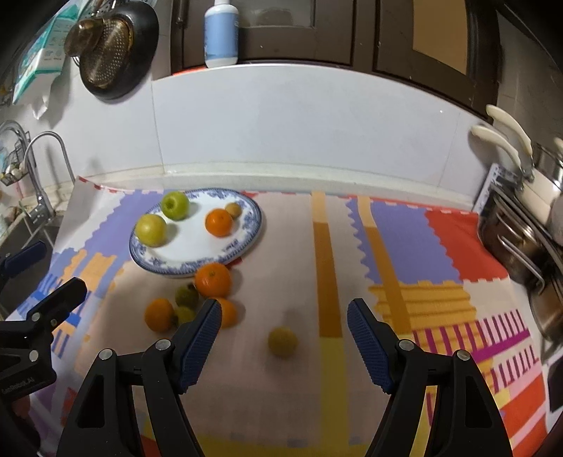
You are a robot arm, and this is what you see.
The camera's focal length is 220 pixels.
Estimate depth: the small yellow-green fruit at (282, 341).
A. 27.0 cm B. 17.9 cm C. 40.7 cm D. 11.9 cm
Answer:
B.
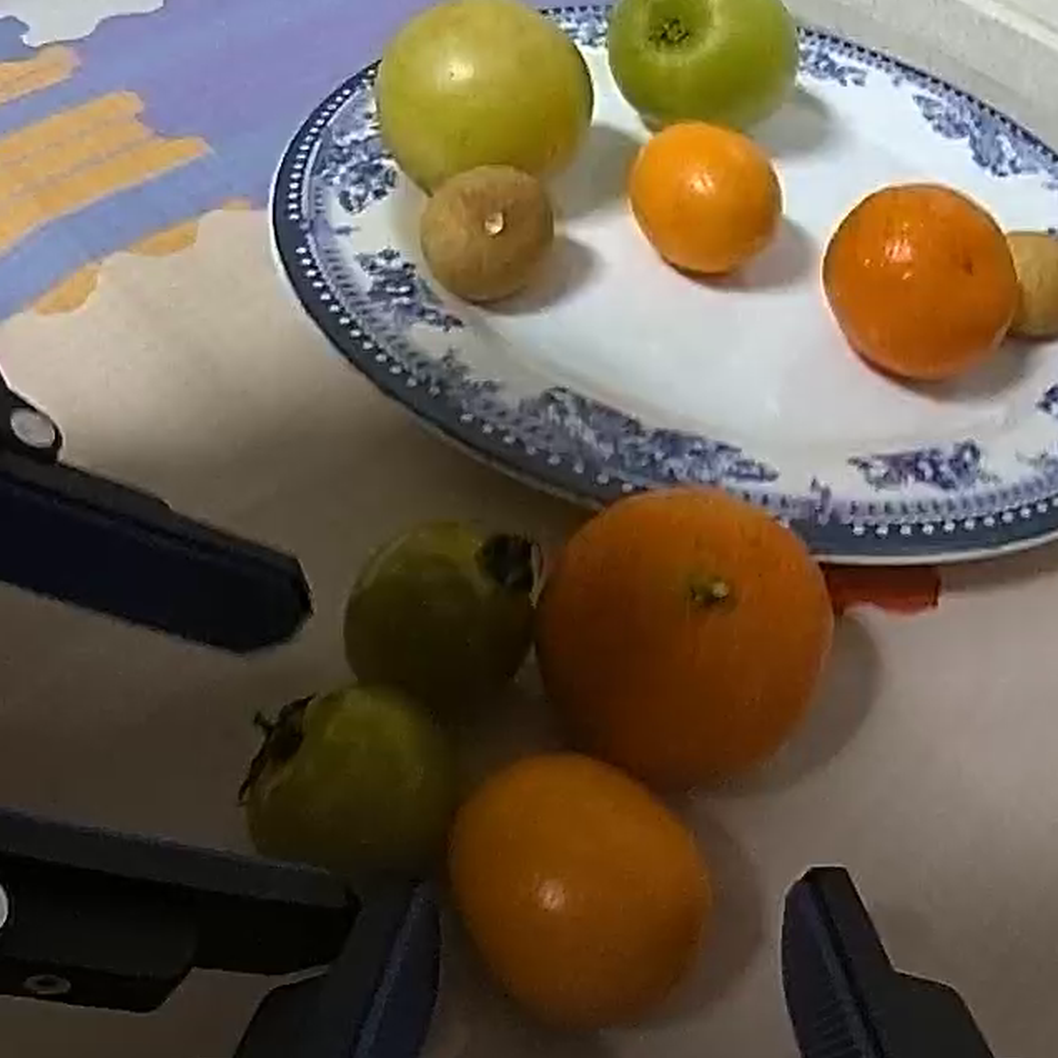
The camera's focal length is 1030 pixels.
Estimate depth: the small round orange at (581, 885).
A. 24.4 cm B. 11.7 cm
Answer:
B.
